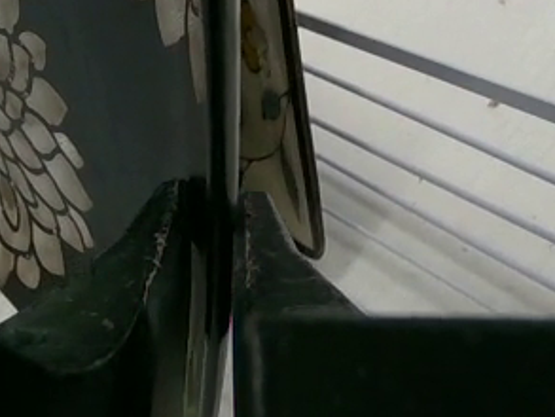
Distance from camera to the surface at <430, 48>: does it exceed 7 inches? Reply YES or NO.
YES.
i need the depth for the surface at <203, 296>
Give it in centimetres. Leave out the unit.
13.3
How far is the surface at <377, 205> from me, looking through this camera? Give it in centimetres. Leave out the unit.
37.0
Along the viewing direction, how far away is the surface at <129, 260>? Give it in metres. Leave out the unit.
0.103
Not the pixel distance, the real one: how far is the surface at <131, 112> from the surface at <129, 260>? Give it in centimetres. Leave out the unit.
6.4
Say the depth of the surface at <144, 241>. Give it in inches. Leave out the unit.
4.4
